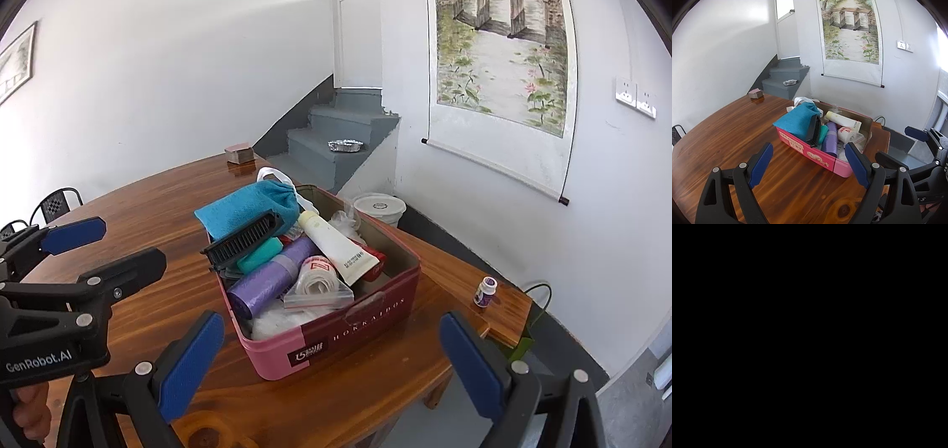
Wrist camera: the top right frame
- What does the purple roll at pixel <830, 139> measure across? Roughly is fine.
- about 31 millimeters
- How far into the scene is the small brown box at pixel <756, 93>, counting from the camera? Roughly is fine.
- about 650 millimeters
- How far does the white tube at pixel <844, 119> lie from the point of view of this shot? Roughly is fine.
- about 279 millimeters
